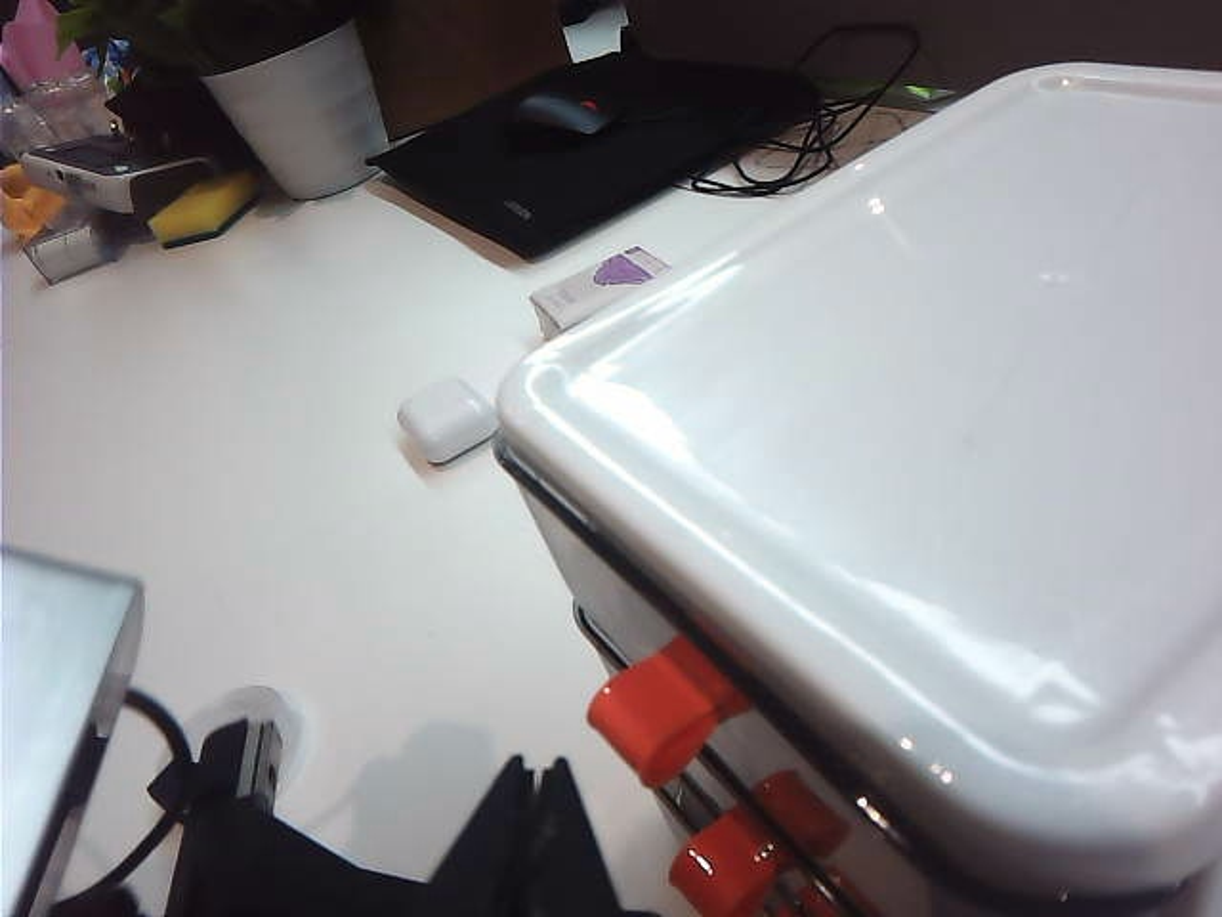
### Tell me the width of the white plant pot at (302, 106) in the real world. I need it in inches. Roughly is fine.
5 in

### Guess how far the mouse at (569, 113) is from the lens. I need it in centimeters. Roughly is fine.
Roughly 72 cm from the viewpoint.

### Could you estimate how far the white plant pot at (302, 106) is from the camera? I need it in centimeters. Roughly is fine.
The white plant pot at (302, 106) sits about 84 cm away.

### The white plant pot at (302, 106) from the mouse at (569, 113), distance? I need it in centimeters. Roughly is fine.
approx 30 cm

